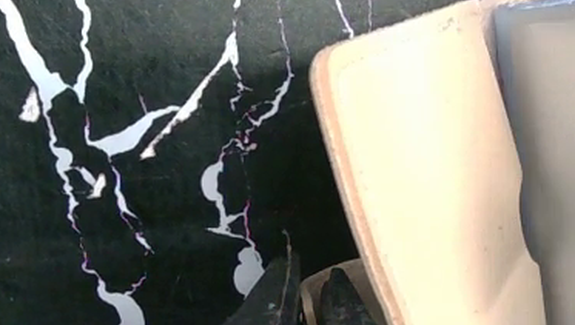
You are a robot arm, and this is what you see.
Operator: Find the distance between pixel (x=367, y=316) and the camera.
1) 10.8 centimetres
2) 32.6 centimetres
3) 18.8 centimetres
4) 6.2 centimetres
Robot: 1
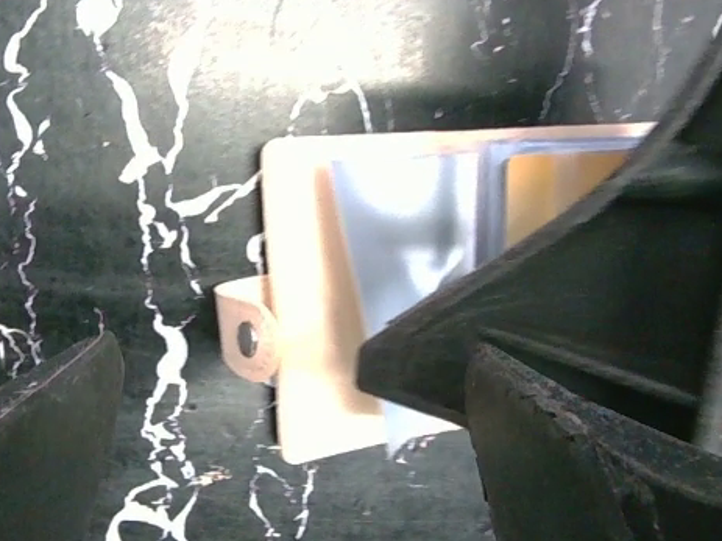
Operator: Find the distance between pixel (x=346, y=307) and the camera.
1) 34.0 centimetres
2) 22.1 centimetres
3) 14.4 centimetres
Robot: 2
